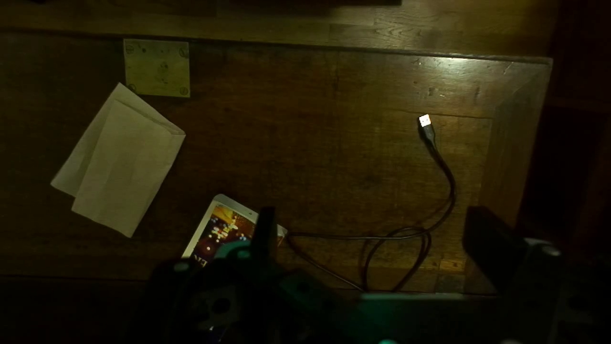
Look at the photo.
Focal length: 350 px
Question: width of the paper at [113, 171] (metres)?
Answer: 0.11

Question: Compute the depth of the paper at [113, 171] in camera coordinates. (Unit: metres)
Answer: 0.46

